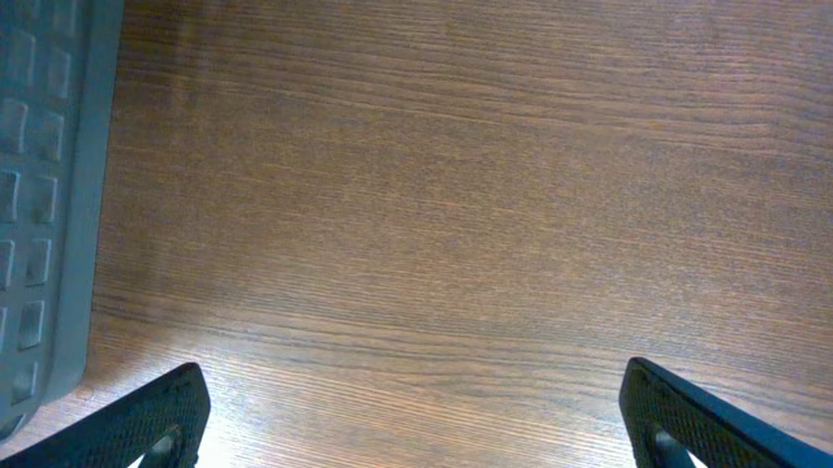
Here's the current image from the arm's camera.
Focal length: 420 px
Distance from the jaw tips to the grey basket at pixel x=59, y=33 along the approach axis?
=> ~19.7 centimetres
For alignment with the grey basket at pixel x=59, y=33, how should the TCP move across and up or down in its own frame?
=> Left by 20.6 centimetres / up by 7.0 centimetres
